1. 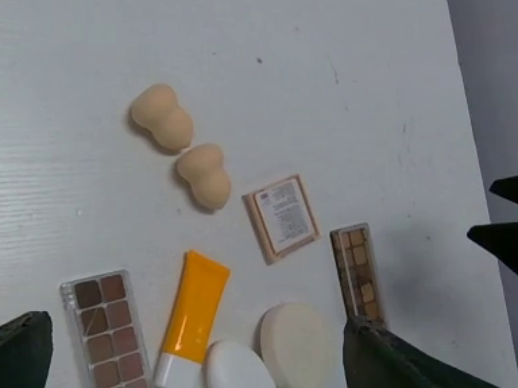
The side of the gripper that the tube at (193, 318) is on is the left.
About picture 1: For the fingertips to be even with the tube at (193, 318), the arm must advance 16 centimetres.
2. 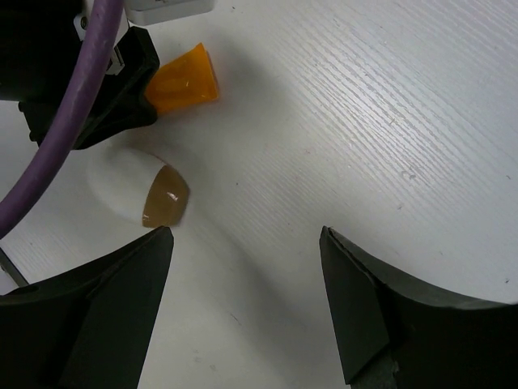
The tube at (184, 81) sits 16 centimetres from the gripper's fingertips.
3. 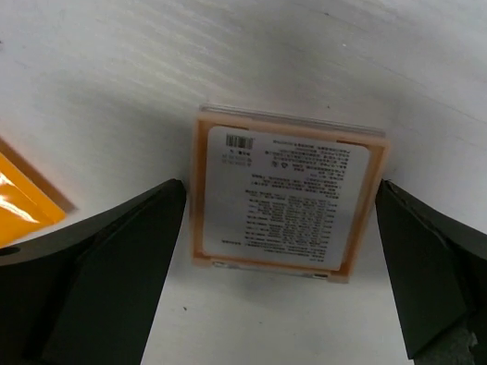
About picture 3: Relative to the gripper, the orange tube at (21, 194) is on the left.
